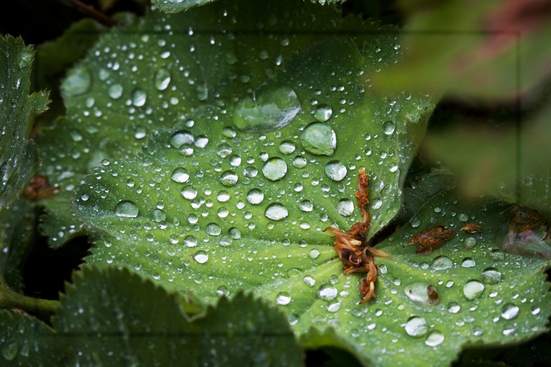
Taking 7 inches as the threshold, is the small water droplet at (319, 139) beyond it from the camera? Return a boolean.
False

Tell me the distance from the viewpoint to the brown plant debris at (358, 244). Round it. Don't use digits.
Five inches

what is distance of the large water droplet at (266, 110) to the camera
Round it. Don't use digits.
Five inches

